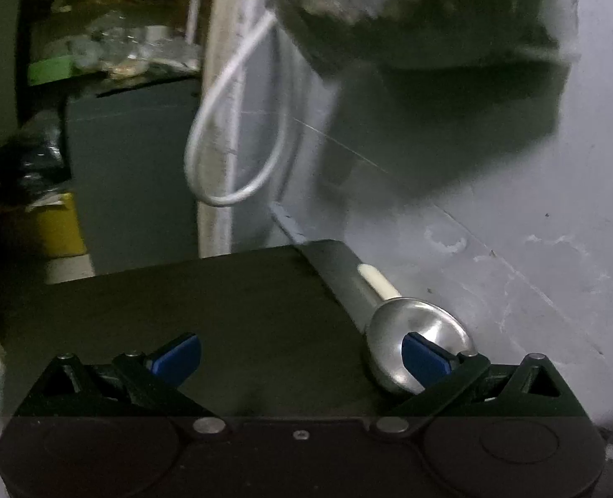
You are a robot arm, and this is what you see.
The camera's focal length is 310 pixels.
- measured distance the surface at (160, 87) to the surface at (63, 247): 1.053 meters.
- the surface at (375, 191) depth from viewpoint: 0.402 meters.
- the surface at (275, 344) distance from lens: 0.317 meters.
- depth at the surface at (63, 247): 1.231 meters.
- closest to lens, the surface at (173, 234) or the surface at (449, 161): The surface at (449, 161).
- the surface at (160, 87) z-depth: 0.740 meters.
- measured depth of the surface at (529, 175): 0.216 meters.
